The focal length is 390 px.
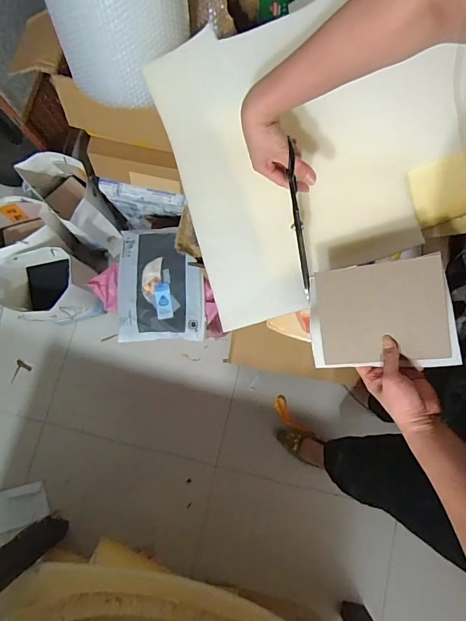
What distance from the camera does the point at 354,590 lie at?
1196 mm

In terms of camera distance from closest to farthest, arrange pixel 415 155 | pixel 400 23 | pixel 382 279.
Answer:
pixel 400 23 → pixel 382 279 → pixel 415 155

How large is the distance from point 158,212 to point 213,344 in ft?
1.569

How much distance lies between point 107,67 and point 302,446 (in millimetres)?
1118

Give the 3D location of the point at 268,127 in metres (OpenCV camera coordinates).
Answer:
(0.047, -0.239, 0.501)

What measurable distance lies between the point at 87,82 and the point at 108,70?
5.9 cm

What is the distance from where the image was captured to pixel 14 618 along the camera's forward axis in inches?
31.70

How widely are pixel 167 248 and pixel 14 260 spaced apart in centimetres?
46.3

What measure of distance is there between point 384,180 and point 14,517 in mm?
1409

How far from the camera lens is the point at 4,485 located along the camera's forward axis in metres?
1.260

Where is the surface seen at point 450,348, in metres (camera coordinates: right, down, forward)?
(0.285, 0.049, 0.499)

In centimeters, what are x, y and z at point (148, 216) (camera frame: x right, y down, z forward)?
(-25.8, -29.1, 119.7)

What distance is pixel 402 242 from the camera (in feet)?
1.948

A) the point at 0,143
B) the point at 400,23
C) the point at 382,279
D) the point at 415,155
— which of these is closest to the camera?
the point at 400,23

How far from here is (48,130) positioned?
1.290m

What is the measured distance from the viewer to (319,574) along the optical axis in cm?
119.4

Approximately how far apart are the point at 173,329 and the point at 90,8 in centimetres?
68.3

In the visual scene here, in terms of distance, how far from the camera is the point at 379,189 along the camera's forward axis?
2.028 feet

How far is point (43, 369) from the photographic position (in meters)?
1.362

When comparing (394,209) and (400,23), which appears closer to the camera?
(400,23)

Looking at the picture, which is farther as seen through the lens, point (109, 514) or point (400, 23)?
point (109, 514)

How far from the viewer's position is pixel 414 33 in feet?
1.191

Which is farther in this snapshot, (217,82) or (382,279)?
(217,82)
